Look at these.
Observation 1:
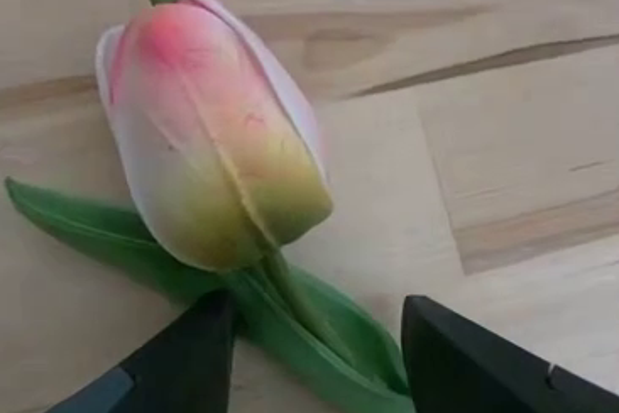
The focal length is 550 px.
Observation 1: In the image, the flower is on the left.
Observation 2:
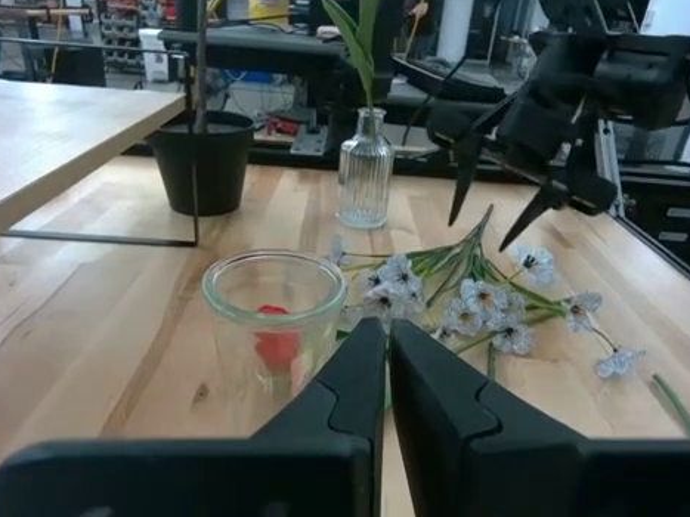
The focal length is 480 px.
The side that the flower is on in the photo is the right.
